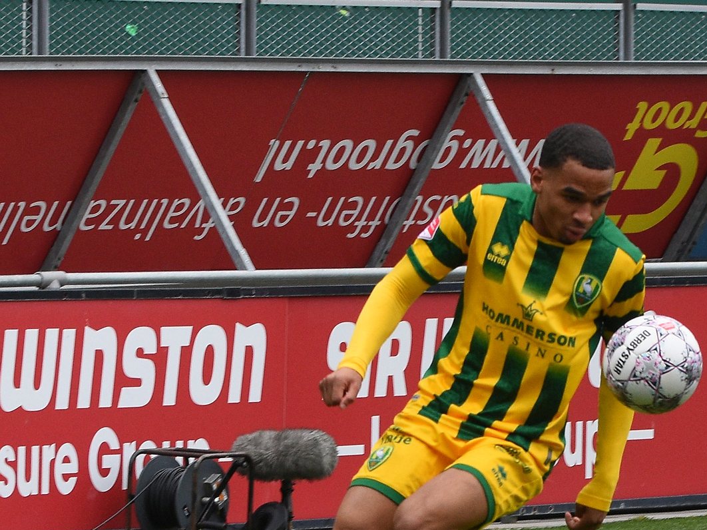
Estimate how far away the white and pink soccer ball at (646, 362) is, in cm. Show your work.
Edges: (651, 310), (651, 414)
Real span: about 29.8 cm
Span in pixels = 414 - 310 = 104 px
Focal length: about 4000 px
Depth = focal length * real span / span in pixels = 4000 * 29.8 / 104 = 1146.2 cm
